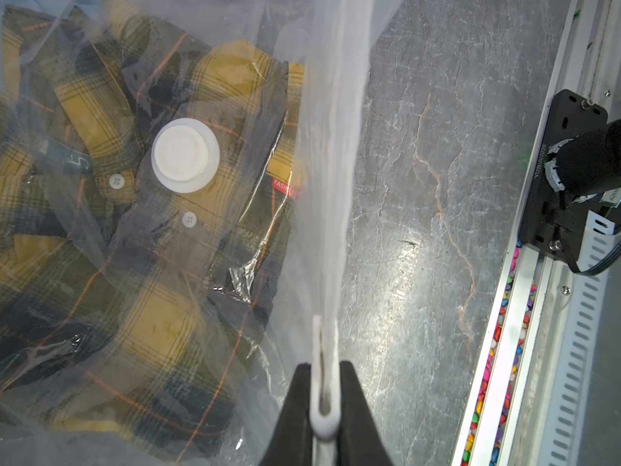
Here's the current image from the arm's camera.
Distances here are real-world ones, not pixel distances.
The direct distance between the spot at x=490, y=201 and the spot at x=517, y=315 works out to 121 millimetres.
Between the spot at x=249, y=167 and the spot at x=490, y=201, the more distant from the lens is the spot at x=490, y=201.
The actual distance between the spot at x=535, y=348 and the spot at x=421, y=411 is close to 144 millimetres.
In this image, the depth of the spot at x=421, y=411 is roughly 258 millimetres.
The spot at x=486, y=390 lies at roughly 269 millimetres from the camera.
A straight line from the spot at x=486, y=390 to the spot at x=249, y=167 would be 319 millimetres long.
